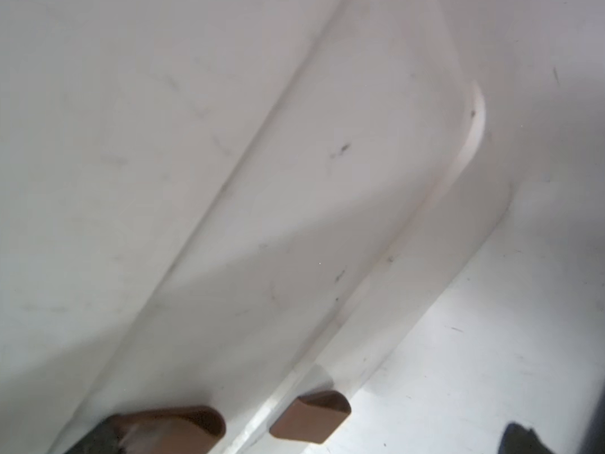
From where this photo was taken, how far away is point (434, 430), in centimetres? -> 17.6 centimetres
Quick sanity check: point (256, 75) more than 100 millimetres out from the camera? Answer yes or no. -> No
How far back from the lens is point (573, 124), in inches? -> 6.8 inches
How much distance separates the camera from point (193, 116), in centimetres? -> 6.1 centimetres
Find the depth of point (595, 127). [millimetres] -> 167 millimetres
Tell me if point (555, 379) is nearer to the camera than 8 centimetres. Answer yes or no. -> No
